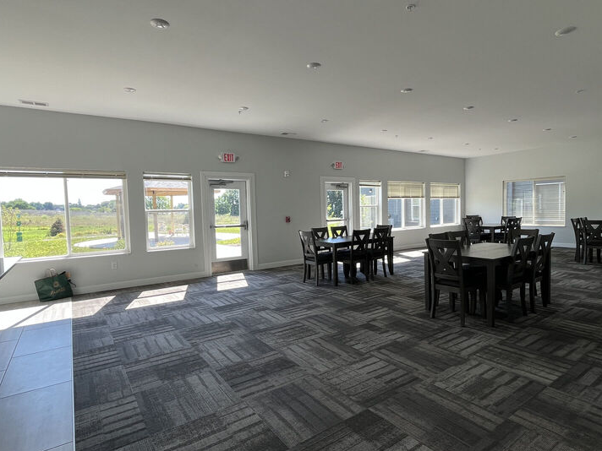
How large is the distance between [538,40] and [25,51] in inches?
186

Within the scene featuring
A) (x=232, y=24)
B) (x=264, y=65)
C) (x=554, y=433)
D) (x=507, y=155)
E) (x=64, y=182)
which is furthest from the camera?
(x=507, y=155)

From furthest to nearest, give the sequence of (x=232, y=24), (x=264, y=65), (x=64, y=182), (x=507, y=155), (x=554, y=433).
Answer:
(x=507, y=155) > (x=64, y=182) > (x=264, y=65) > (x=232, y=24) > (x=554, y=433)

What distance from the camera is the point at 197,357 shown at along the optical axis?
313cm

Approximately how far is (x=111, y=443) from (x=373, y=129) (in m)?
6.33

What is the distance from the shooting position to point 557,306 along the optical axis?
13.5ft

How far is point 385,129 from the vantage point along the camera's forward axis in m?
6.91

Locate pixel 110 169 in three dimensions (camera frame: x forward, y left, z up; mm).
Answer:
(5809, 3073, 906)

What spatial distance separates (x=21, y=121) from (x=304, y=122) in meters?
4.21

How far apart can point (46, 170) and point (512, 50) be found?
6279 millimetres

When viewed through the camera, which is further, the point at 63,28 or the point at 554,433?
the point at 63,28

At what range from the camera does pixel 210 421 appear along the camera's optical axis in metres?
2.18

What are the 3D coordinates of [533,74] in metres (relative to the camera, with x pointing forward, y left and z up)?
(4.03, -2.78, 1.79)

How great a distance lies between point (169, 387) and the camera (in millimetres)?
2639

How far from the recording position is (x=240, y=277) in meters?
6.62

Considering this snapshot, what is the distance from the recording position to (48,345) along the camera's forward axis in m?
3.56

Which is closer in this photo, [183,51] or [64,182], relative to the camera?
[183,51]

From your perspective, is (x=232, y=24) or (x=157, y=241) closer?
(x=232, y=24)

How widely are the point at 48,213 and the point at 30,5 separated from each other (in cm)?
374

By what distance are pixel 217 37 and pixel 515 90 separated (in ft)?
12.9

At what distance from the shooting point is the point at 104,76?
396cm

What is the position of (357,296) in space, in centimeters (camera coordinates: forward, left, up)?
(494, -82, -103)

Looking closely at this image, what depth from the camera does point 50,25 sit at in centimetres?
289
